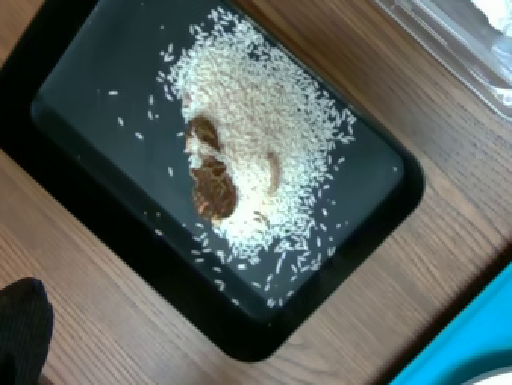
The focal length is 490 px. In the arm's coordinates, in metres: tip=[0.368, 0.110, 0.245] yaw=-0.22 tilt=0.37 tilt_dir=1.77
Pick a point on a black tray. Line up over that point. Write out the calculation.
Black tray: pixel (115, 12)
Going straight down, the gripper lands at: (345, 142)
Offset right in the image ≈ -0.165 m
Offset up in the image ≈ 0.089 m
Image right, in the arm's axes = (cos(yaw), sin(yaw)) = (cos(-0.22), sin(-0.22)) = (0.976, -0.218)
Image up, in the arm's axes = (-sin(yaw), cos(yaw)) = (0.218, 0.976)
Move = offset right · image right + offset up · image up = -0.165 · (0.976, -0.218) + 0.089 · (0.218, 0.976) = (-0.142, 0.123) m
Target = tip + move = (0.368, 0.110) + (-0.142, 0.123) = (0.226, 0.233) m
Length of the move = √((-0.142)² + 0.123²) = 0.188 m
Lined up before moving (within 0.02 m)? 0.188 ≥ 0.02, so no
